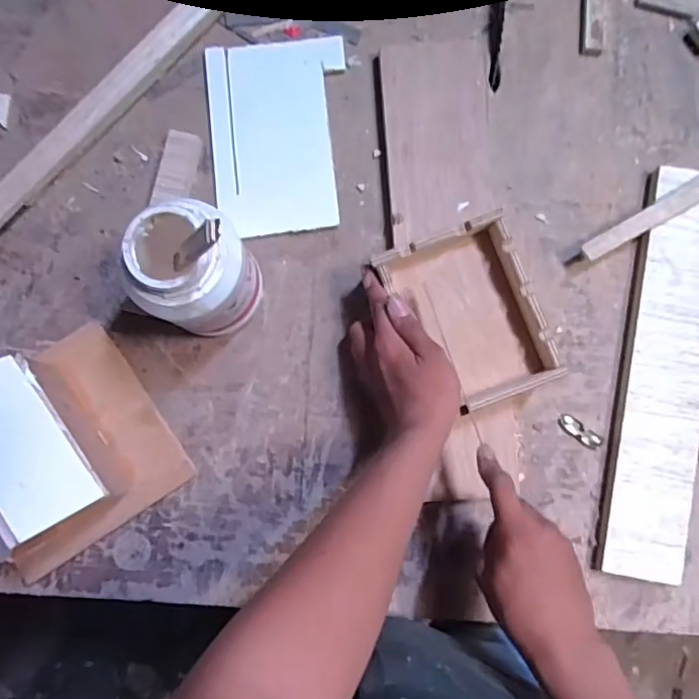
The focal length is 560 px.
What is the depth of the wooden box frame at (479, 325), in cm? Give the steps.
Endpoints: (435, 236), (503, 401)
Real span: about 16.4 cm
Span in the image = sqrt((503 - 435)^2 + (401 - 236)^2) = 178 px
Distance from the camera = focal length * real span / span in the image = 560 * 16.4 / 178 = 51.6 cm
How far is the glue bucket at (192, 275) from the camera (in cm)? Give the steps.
Endpoints: (121, 266), (259, 266)
Real span: about 11.8 cm
Span in the image = 259 - 121 = 138 px
Distance from the camera = focal length * real span / span in the image = 560 * 11.8 / 138 = 47.9 cm
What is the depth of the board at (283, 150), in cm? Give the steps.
Endpoints: (278, 42), (277, 234)
Real span: about 19.6 cm
Span in the image = sqrt((278 - 277)^2 + (234 - 42)^2) = 192 px
Distance from the camera = focal length * real span / span in the image = 560 * 19.6 / 192 = 57.2 cm
